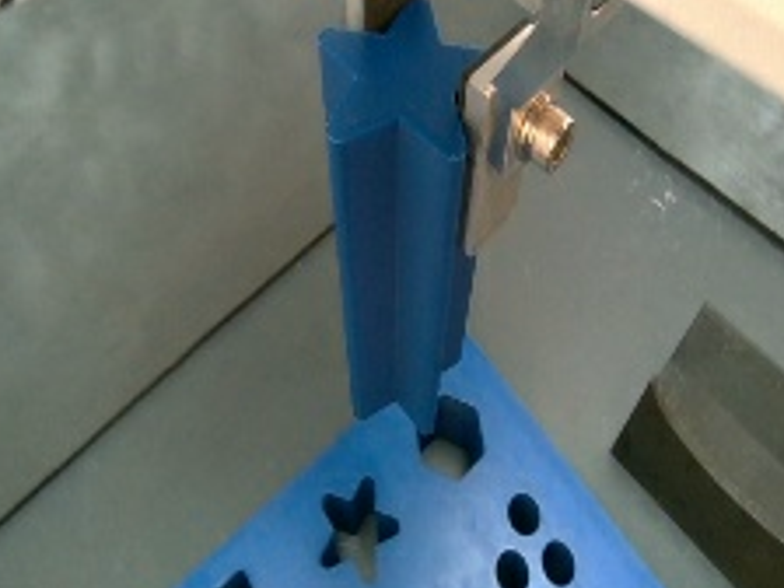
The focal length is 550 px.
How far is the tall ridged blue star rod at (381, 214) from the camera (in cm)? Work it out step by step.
True span ≈ 3.1 cm
Endpoints: (332, 219), (465, 208)
Span in the image = sqrt((465 - 332)^2 + (219 - 208)^2) = 133 px
Depth = focal length * true span / span in the image = 550 * 3.1 / 133 = 12.8 cm
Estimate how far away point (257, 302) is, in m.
0.439
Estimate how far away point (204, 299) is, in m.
0.416
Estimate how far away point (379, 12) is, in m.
0.134
